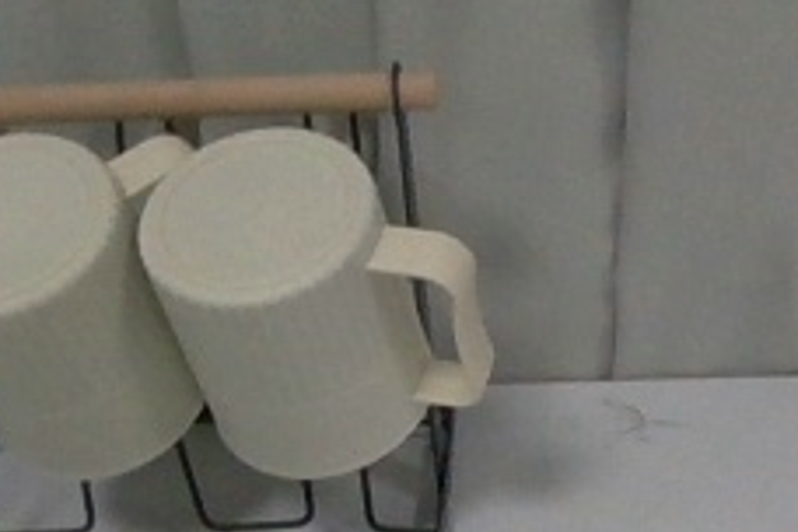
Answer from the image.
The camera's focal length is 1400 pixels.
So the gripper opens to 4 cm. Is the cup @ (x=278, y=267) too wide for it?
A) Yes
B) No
A) Yes

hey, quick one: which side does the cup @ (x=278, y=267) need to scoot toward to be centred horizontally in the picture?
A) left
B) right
B) right

